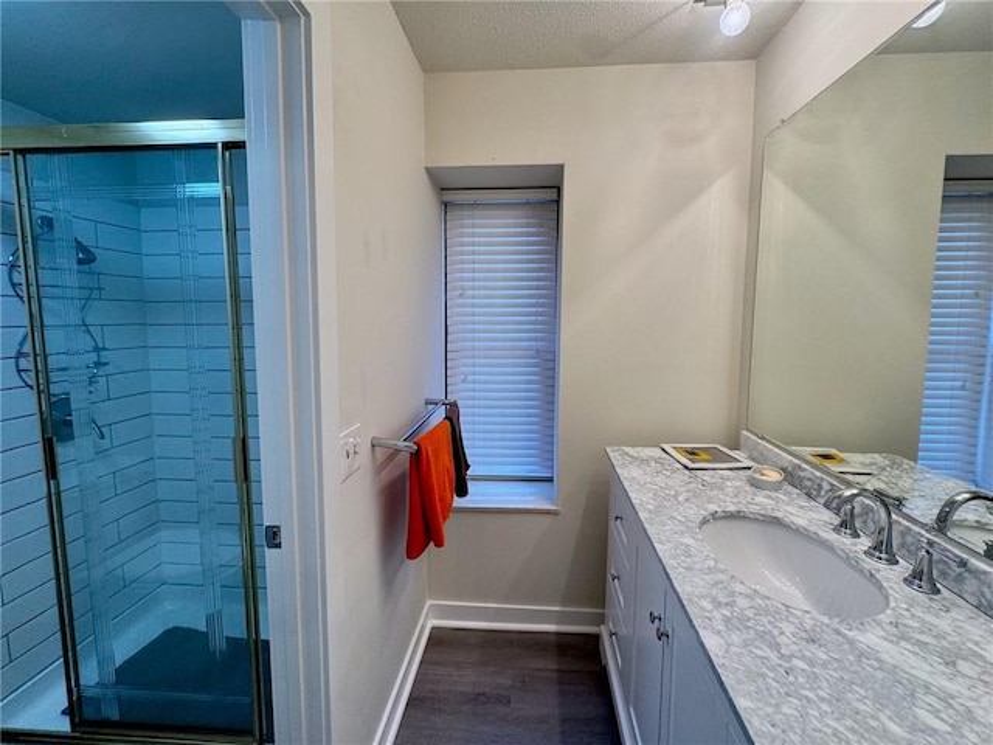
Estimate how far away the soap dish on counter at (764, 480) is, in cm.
132.7
